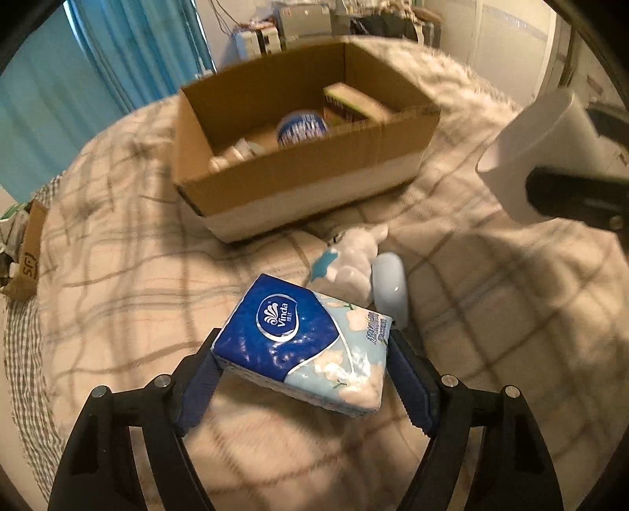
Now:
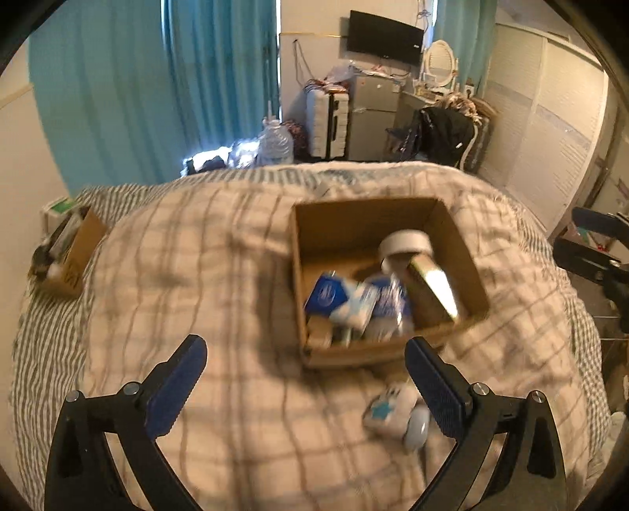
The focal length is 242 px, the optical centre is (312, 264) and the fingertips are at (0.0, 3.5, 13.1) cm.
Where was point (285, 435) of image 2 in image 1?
[180, 324]
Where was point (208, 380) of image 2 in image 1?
[106, 280]
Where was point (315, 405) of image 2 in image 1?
[232, 279]
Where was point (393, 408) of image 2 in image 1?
[335, 256]
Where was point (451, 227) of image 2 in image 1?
[372, 60]
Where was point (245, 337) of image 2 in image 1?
[146, 225]
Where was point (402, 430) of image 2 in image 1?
[362, 285]
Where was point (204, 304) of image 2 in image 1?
[113, 214]
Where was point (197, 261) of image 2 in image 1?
[106, 180]
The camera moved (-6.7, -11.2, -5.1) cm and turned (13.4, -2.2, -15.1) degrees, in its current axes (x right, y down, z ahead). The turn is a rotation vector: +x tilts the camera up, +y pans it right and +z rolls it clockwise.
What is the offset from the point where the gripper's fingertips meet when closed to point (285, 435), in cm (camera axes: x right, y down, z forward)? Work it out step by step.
Match in image 1: (180, 324)
Lens distortion: too large to triangulate
Depth: about 17.9 cm
Right of the camera: about -2.5 cm
Down from the camera: about 15.6 cm
From the fingertips = (right, down, depth) - fingertips = (-2.5, 15.6, 17.9) - (0.0, 3.5, 13.1) = (-2.5, 12.1, 4.8) cm
Is that point where the fingertips would close? no
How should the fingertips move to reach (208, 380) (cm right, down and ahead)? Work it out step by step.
Match in image 1: (106, 280)
Lens distortion: too large to triangulate
Depth: about 20.3 cm
Right of the camera: about -10.3 cm
Down from the camera: about 11.5 cm
From the fingertips = (right, down, depth) - fingertips = (-10.3, 11.5, 20.3) - (0.0, 3.5, 13.1) = (-10.3, 8.0, 7.2) cm
Is that point where the fingertips would close? no
